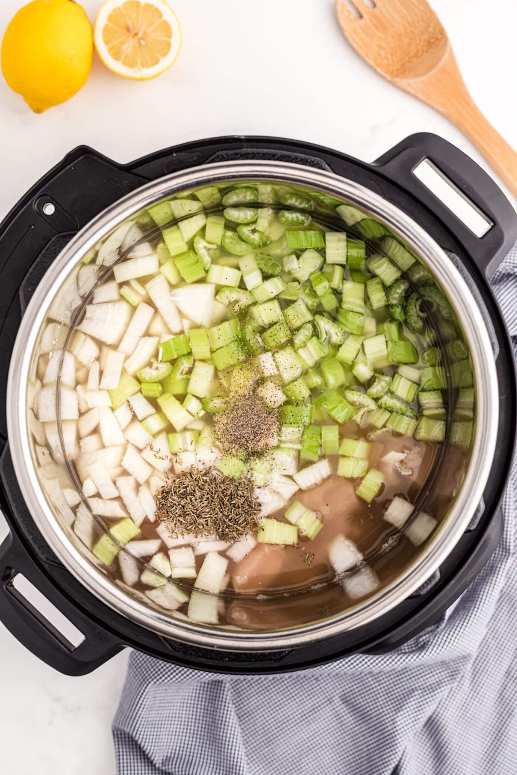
Input: how far away is the handle slot near (453, 198) from the chopped onion near (136, 328)
Give it in centimetres.
Output: 18.0
Input: What's the depth to the handle slot near (453, 198) in centimetres?
Output: 43.9
Input: What's the camera depth reading for the diced white onion near (163, 302) in centimetres?
Output: 44.3
Input: Guess how far the stainless steel inner pot near (445, 528) is from the lens. Give it in centimetres.
Output: 39.5
Input: From where this photo was taken, how far away is the chopped onion near (136, 328) in centimetres?
Output: 44.3
Input: Let me know whether the surface at (497, 100) is farther from the camera than 110 centimeters.
Output: No
Input: What's the camera depth reading for the surface at (376, 359) in centimetres?
Output: 44.5
